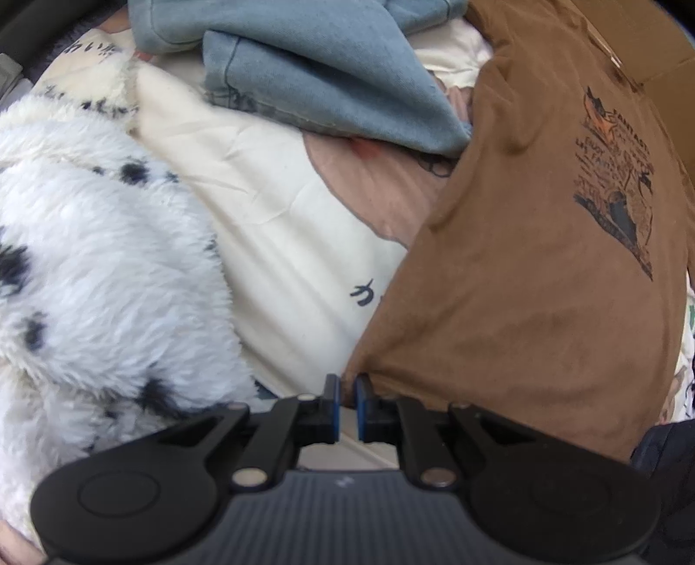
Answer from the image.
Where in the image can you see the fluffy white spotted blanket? <100, 278>
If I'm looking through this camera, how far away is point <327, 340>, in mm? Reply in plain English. About 189 mm from the camera.
